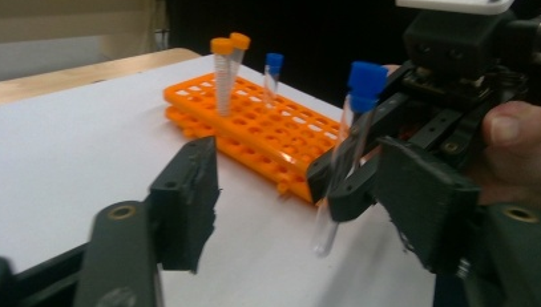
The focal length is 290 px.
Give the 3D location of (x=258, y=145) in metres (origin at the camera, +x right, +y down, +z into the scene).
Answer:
(-0.013, -0.009, 0.308)

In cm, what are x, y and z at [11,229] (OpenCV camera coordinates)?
(-20.2, 5.9, 22.2)

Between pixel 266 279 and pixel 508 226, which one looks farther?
pixel 266 279

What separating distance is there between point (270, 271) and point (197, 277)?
0.198 ft

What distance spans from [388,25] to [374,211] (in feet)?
2.658

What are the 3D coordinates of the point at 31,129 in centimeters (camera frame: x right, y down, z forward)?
(-26.7, -2.7, 31.7)

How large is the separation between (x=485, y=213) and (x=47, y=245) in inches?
10.81

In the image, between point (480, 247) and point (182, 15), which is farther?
point (182, 15)

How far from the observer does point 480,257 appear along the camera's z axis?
6.7 cm

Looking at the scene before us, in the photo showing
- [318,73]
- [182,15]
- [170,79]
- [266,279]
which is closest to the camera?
[266,279]

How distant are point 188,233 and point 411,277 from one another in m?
0.264

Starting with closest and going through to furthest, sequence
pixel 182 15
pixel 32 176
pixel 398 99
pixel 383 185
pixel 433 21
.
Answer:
1. pixel 383 185
2. pixel 433 21
3. pixel 398 99
4. pixel 32 176
5. pixel 182 15

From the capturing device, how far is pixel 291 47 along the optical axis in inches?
46.47

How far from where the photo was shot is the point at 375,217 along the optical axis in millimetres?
323

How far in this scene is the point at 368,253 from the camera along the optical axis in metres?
0.281

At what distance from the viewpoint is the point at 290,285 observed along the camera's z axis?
9.34 inches

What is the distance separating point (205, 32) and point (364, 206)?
58.01 inches

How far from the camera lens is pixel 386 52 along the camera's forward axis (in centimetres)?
96.3

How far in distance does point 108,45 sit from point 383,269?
2292 mm

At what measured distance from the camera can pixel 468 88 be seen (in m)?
0.167

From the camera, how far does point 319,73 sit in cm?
114.4

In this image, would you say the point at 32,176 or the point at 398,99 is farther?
the point at 32,176

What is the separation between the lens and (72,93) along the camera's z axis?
1.285 ft
